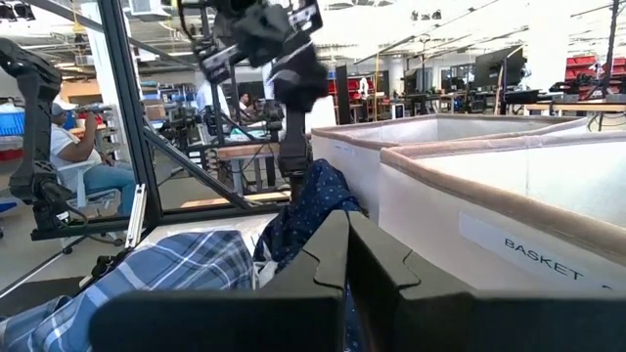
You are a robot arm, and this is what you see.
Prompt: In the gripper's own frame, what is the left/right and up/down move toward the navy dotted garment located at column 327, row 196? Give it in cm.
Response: right by 0.6cm and down by 10.3cm

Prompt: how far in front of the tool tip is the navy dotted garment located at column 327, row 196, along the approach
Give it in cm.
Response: 26.1cm

